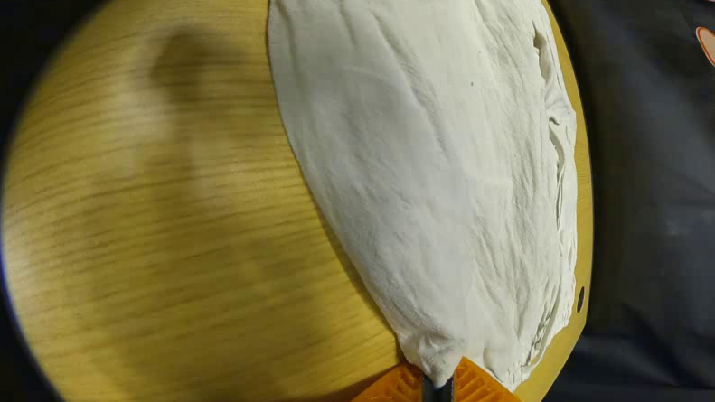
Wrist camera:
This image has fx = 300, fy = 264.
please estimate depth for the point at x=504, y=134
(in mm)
Somewhere near 158 mm.
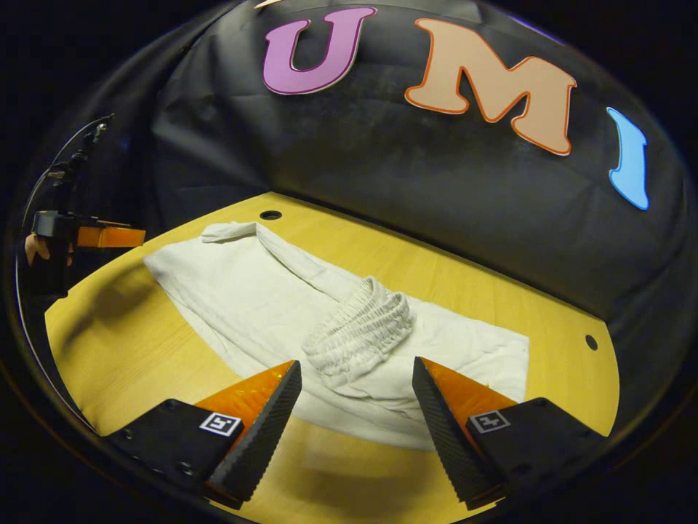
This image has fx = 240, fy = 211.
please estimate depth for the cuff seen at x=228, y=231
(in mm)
Somewhere near 447 mm.
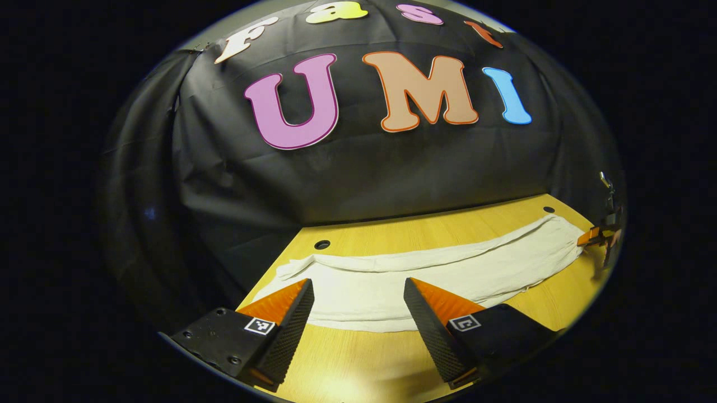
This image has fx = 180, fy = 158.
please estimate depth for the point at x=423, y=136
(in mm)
Somewhere near 439 mm.
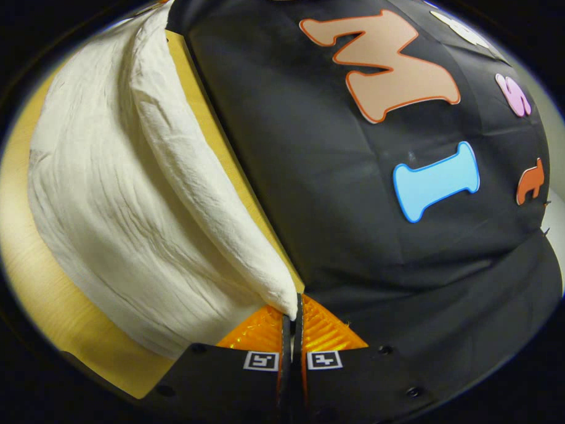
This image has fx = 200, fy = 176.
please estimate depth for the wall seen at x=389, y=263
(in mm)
Somewhere near 496 mm.
